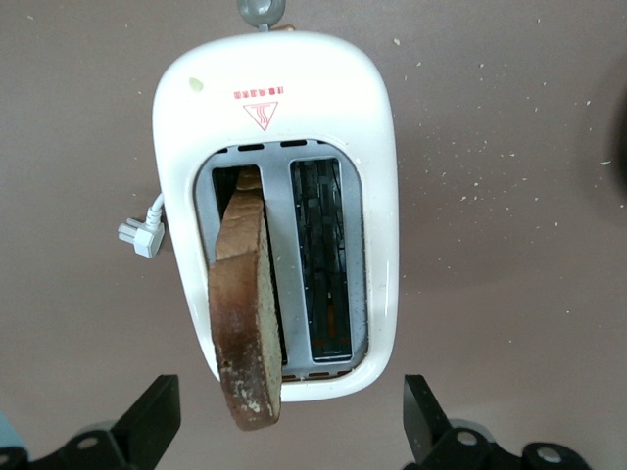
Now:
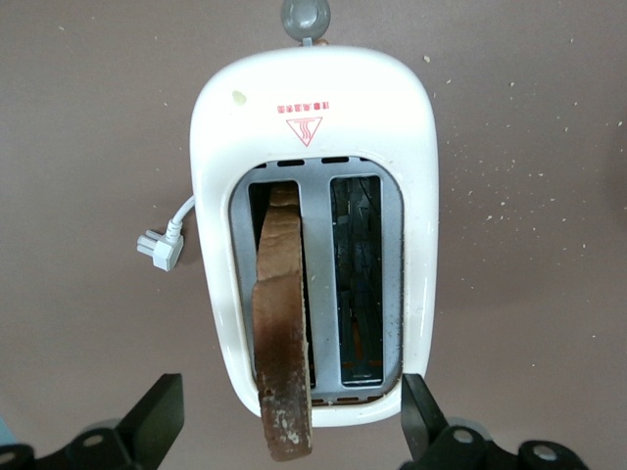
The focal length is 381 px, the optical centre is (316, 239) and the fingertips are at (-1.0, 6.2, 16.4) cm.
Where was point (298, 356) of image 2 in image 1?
[252, 329]
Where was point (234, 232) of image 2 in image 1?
[200, 216]
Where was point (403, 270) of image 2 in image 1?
[364, 249]
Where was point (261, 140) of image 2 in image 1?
[220, 126]
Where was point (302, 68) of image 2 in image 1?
[256, 54]
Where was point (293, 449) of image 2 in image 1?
[256, 418]
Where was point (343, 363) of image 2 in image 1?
[314, 341]
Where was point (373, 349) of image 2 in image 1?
[344, 326]
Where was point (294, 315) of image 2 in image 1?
[248, 291]
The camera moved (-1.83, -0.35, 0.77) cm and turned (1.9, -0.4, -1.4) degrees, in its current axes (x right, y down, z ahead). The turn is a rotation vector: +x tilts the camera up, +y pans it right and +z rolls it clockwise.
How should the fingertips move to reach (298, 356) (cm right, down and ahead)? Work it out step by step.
In image 1: (252, 329)
Lens distortion: small
Without the rotation = (252, 329) rotated by (-1.9, 0.4, 1.4) degrees = (252, 341)
Disparity in x = 252 − 298 = -46 px
Pixels from centre = 252 − 316 = -64 px
Depth = (focal length × move right − pixels from centre × move ahead) ÷ disparity = (381 × (-1.83) − (-64) × 0.77) ÷ (-46) = (-697.23 − (-49.28)) ÷ (-46) = -647.95 ÷ (-46) = 14.1 cm
Right of the camera = (x − centre x) × depth ÷ focal length = (298 − 316) × 14.1 ÷ 381 = -0.7 cm
Down from the camera = (y − centre y) × depth ÷ focal length = (356 − 239) × 14.1 ÷ 381 = 4.3 cm
From the fingertips = (right, down, depth) − fingertips = (-0.7, 4.3, 14.1) − (-1.0, 6.2, 16.4) = (0.3, -1.9, -2.3) cm
Between the fingers? no
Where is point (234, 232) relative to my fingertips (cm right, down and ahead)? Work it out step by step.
In image 1: (200, 216)
Lens distortion: small
Without the rotation = (200, 216) rotated by (-1.9, 0.4, 1.4) degrees = (204, 226)
Disparity in x = 204 − 234 = -30 px
Pixels from centre = 204 − 316 = -112 px
Depth = (focal length × move right − pixels from centre × move ahead) ÷ disparity = (381 × (-1.83) − (-112) × 0.77) ÷ (-30) = (-697.23 − (-86.24)) ÷ (-30) = -610.99 ÷ (-30) = 20.4 cm
Right of the camera = (x − centre x) × depth ÷ focal length = (234 − 316) × 20.4 ÷ 381 = -4.4 cm
Down from the camera = (y − centre y) × depth ÷ focal length = (232 − 239) × 20.4 ÷ 381 = -0.4 cm
From the fingertips = (right, down, depth) − fingertips = (-4.4, -0.4, 20.4) − (-1.0, 6.2, 16.4) = (-3.4, -6.6, 4.0) cm
Between the fingers? no
